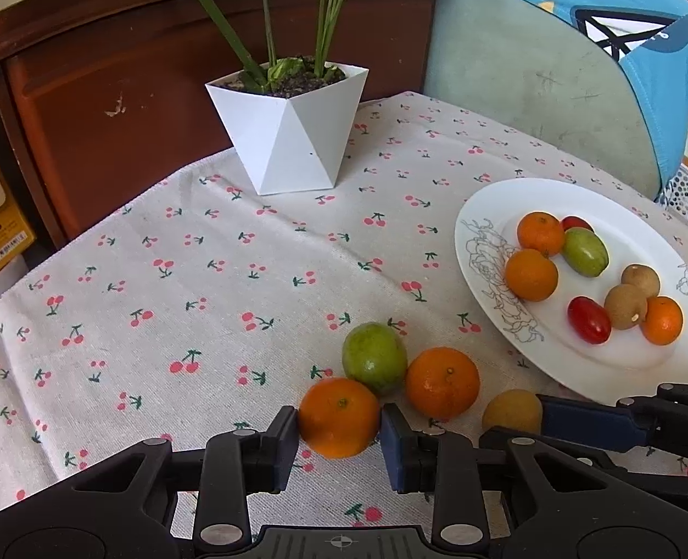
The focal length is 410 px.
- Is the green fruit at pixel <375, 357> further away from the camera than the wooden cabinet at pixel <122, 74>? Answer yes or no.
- no
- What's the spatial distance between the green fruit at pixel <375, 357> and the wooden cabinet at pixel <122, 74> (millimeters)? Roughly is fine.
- 239 mm
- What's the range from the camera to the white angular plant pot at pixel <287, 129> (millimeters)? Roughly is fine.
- 247 mm
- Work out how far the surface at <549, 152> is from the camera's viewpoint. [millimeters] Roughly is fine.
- 370 mm
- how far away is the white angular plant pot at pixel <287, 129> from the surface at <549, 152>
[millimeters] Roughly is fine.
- 277 mm
